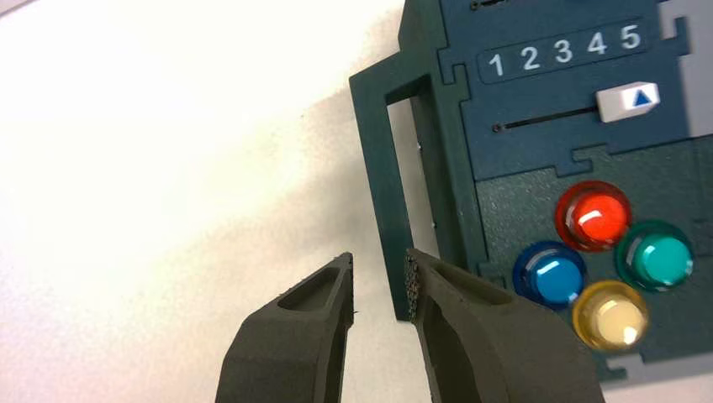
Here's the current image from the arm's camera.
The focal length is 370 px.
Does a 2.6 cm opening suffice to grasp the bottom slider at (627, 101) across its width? Yes.
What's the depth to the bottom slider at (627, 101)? 15.0 cm.
